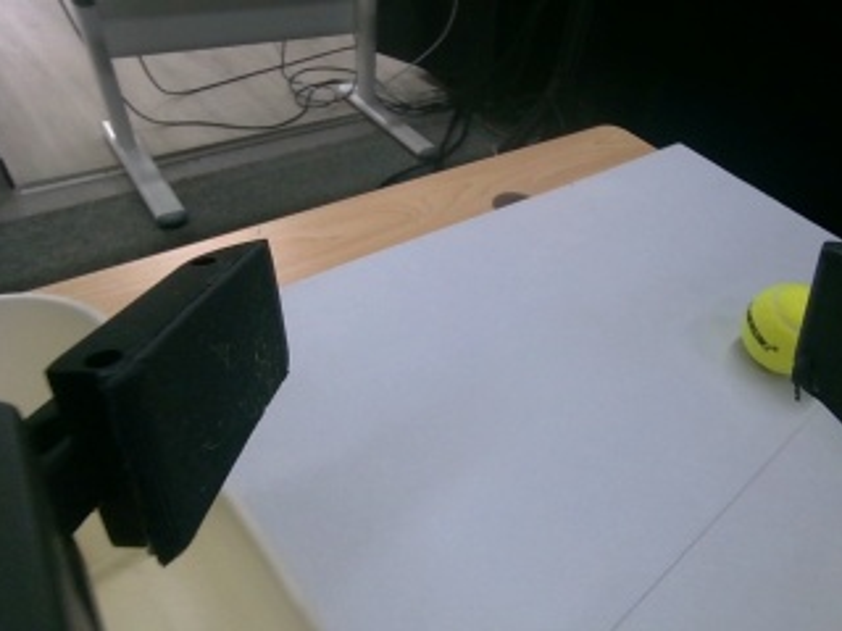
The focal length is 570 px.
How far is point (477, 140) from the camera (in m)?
2.05
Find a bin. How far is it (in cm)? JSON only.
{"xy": [1, 343], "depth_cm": 18.4}
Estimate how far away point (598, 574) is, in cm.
29.3
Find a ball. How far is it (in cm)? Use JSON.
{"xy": [774, 324], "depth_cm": 39.3}
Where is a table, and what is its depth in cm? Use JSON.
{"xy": [545, 327], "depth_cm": 42.1}
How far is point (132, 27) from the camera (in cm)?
148.0
